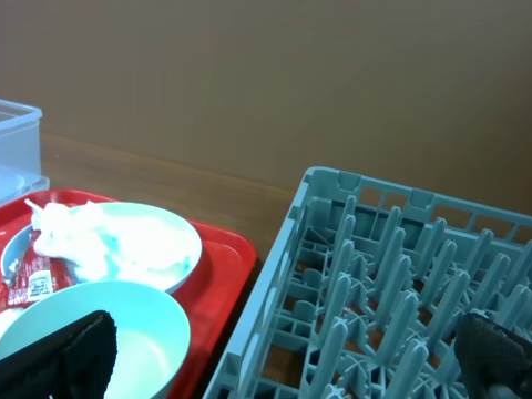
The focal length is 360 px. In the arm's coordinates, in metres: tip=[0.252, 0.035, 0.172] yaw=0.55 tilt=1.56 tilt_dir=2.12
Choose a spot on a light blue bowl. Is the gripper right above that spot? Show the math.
Light blue bowl: pixel (147, 314)
Going straight down, the gripper lands: below the image
Offset right in the image: about -0.087 m
Offset up in the image: about 0.154 m
Image right, in the arm's axes = (cos(yaw), sin(yaw)) = (cos(0.55), sin(0.55)) = (0.853, 0.523)
Image up, in the arm's axes = (-sin(yaw), cos(yaw)) = (-0.523, 0.853)
Move = offset right * image right + offset up * image up = -0.087 * (0.853, 0.523) + 0.154 * (-0.523, 0.853) = (-0.155, 0.086) m
New position = tip + move = (0.252, 0.035) + (-0.155, 0.086) = (0.097, 0.121) m
Length of the move = sqrt((-0.155)^2 + 0.086^2) = 0.177 m
Lined up (within 0.02 m)? 0.177 >= 0.02, so no
